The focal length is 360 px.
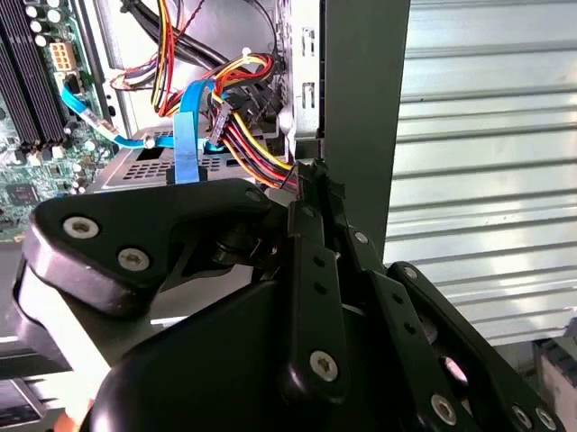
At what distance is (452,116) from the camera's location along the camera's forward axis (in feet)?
1.18

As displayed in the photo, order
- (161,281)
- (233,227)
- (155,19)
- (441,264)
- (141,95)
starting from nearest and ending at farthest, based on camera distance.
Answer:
(161,281), (233,227), (155,19), (141,95), (441,264)

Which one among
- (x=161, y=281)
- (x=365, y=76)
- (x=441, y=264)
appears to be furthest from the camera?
(x=441, y=264)

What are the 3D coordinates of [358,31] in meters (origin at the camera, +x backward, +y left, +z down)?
(-0.148, -0.030, -0.077)

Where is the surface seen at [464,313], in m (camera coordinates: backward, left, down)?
(-0.501, -0.251, 0.141)

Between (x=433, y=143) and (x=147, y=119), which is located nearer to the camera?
(x=147, y=119)

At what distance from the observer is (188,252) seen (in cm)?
10.0

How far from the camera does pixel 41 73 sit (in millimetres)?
273

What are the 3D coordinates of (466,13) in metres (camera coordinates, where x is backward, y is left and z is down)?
(-0.314, -0.160, -0.178)

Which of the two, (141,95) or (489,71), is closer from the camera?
(141,95)

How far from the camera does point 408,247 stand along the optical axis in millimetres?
433

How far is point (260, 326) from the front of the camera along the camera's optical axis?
0.08 meters

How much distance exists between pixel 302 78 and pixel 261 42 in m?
0.17

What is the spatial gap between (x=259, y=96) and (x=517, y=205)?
1.142 ft

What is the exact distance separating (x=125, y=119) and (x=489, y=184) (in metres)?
0.39

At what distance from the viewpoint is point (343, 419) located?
6.6 centimetres

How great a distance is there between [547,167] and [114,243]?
0.47 meters

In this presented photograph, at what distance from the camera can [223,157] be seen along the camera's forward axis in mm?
235

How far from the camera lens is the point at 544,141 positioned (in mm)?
386

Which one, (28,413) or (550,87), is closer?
(550,87)

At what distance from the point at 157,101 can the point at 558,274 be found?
1.823ft

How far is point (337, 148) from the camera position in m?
0.17
